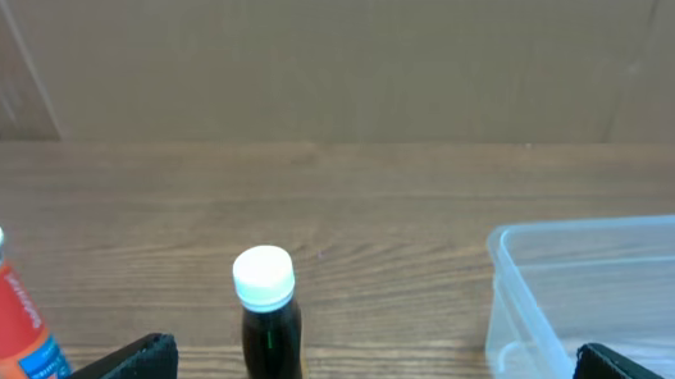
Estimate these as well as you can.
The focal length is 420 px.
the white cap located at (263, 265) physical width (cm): 3
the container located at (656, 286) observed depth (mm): 300
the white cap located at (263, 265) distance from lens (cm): 20
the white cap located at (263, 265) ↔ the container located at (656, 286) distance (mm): 278
